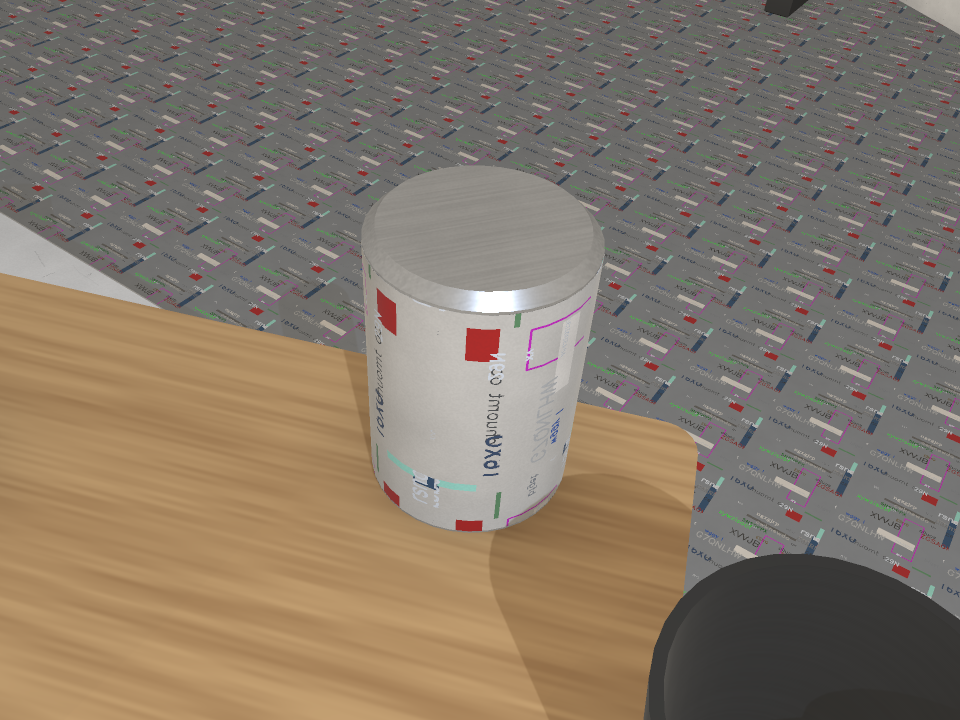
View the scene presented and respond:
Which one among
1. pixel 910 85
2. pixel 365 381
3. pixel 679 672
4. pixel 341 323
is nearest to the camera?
pixel 679 672

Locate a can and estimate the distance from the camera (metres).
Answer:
[476,341], 0.245 metres

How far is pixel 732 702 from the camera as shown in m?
0.226

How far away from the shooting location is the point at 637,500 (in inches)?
12.89

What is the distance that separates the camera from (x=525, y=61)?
2.714m

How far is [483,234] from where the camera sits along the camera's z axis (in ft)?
0.845

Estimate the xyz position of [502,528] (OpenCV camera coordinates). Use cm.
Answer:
(0.8, 6.0, 31.0)

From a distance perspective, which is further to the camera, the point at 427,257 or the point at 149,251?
the point at 149,251

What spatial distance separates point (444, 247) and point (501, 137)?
2.185 metres

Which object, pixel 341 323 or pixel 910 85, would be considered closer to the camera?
pixel 341 323

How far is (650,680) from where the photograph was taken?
0.173 metres

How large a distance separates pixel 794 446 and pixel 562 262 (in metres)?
1.463

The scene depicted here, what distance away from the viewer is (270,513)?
314 millimetres

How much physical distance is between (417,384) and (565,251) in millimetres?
60

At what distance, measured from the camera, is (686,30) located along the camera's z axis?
2.958m

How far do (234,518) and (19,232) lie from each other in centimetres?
21.8

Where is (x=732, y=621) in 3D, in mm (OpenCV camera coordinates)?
(59, 61, 203)

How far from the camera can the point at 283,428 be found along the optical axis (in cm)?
34.4
